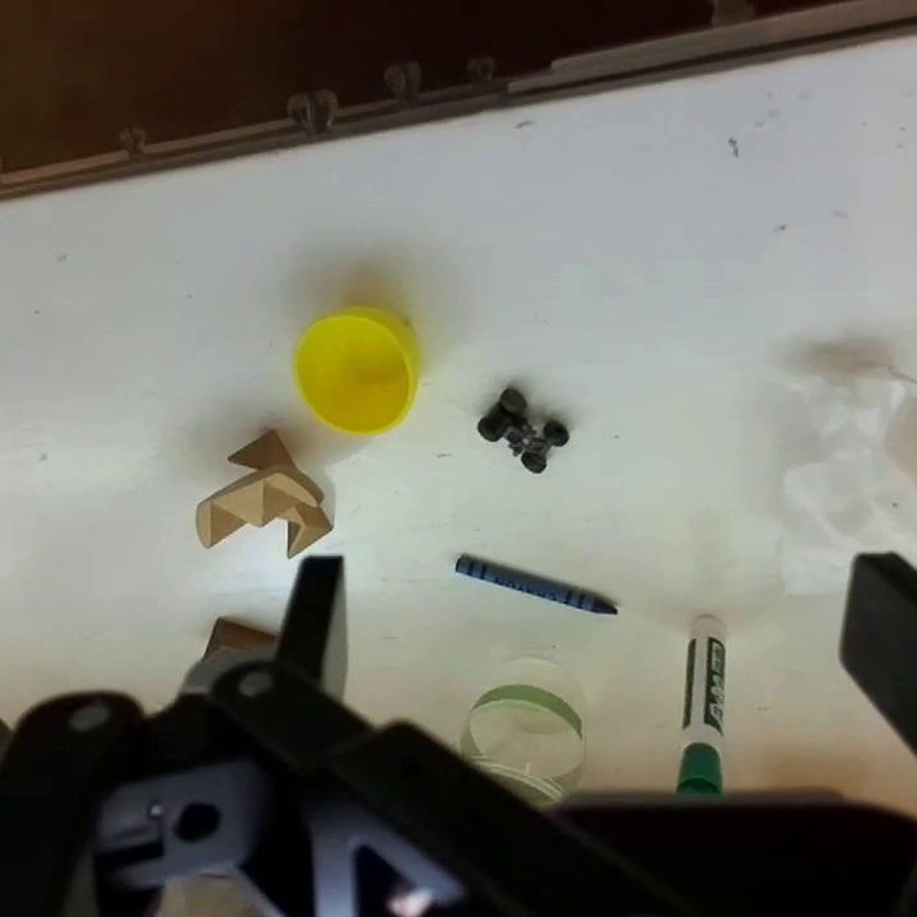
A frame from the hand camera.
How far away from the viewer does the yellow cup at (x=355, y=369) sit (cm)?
43.7
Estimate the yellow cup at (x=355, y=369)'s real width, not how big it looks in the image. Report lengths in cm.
5.9
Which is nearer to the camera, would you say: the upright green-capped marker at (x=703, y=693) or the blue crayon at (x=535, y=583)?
upright green-capped marker
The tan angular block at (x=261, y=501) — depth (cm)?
46.5
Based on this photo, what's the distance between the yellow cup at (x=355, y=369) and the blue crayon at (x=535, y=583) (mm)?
152
